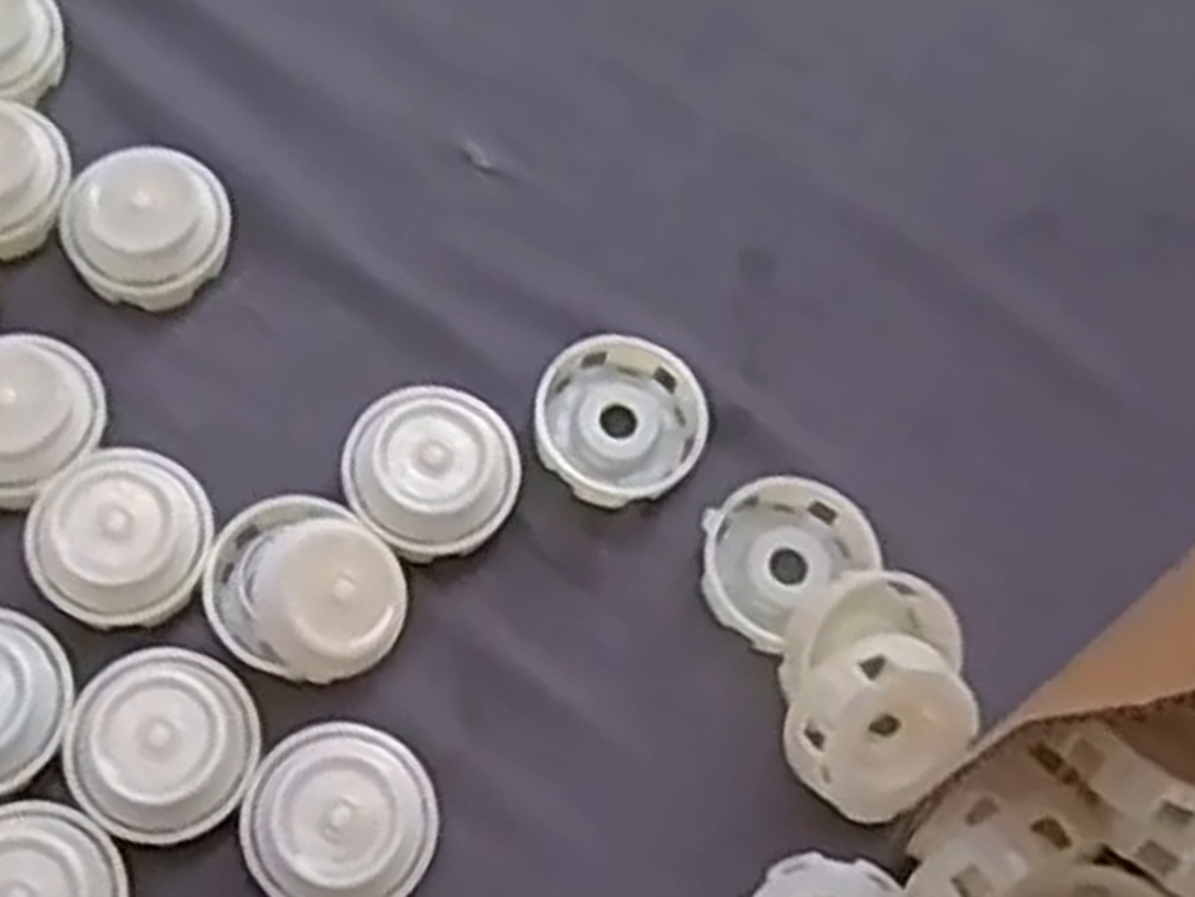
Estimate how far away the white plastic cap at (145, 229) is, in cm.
63.1
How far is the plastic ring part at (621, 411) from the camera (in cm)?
60.8
